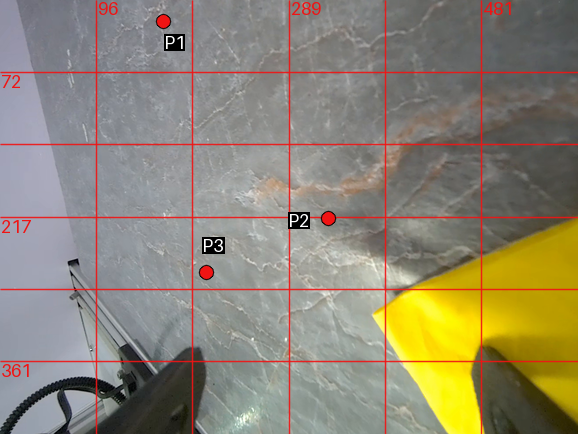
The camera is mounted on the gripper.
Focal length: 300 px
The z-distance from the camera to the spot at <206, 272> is 8.6 in.
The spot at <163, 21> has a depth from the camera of 6.9 in.
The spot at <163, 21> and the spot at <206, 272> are 5.8 in apart.
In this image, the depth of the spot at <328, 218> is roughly 4.8 in.
